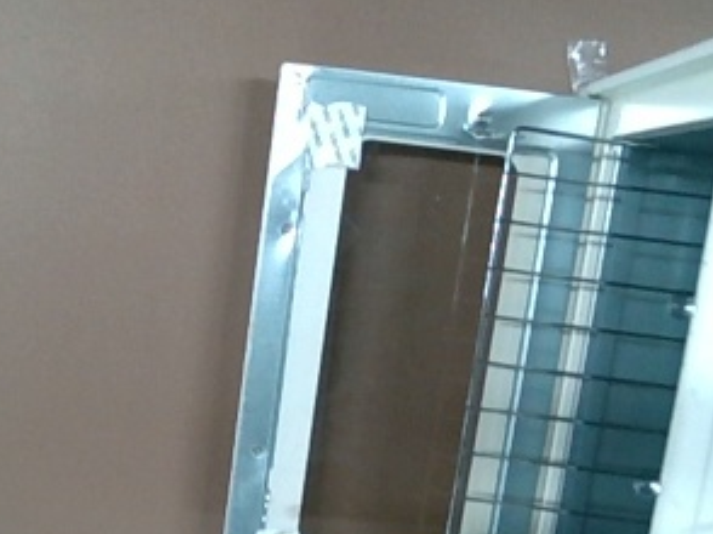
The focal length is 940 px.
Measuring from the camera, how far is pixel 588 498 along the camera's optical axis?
0.500m

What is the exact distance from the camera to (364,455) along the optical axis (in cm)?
54.3

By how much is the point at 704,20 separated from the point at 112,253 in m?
0.348

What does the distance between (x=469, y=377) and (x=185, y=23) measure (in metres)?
0.254

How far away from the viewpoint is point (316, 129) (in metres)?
0.488

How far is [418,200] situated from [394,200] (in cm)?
1.4

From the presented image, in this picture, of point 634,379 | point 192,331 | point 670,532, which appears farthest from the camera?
point 192,331

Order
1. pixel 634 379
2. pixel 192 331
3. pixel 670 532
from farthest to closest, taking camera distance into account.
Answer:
pixel 192 331, pixel 634 379, pixel 670 532

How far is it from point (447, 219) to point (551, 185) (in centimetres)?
6.3

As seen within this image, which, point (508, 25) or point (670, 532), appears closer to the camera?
point (670, 532)

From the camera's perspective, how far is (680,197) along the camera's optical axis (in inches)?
19.30

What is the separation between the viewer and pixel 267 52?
20.38 inches

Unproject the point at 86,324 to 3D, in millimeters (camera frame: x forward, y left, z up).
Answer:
(517, 154, -32)

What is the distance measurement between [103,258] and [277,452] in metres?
0.146

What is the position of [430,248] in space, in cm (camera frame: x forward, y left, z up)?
(53.8, -4.0, 0.9)

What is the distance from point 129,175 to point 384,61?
0.503 ft

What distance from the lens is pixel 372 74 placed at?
491mm

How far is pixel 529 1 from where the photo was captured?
20.90 inches

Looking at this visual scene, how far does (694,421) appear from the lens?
33.9cm

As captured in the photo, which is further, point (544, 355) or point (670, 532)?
point (544, 355)

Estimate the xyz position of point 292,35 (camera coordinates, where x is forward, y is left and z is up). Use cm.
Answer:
(51.9, 3.6, 12.6)

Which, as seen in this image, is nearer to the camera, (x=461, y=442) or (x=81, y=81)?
(x=81, y=81)

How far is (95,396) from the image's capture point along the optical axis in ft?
1.707
